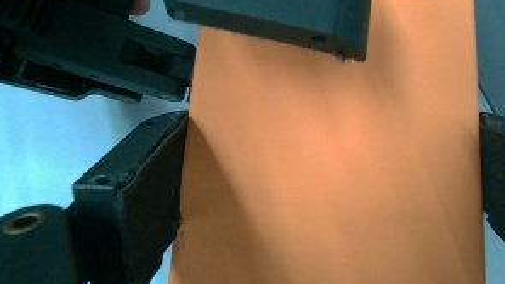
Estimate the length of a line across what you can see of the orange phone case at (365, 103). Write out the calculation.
Real size ≈ 6.4 cm
Edges: (191, 103), (476, 103)
Apparent size = 476 − 191 = 285 px
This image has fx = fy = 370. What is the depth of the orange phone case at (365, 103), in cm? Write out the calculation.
Depth = focal length × real size / apparent size = 370 × 6.4 / 285 = 8.3 cm
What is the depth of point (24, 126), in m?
0.180
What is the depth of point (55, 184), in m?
0.171
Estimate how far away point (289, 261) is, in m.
0.076
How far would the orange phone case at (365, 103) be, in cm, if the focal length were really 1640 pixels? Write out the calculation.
Depth = focal length × real size / apparent size = 1640 × 6.4 / 285 = 36.8 cm
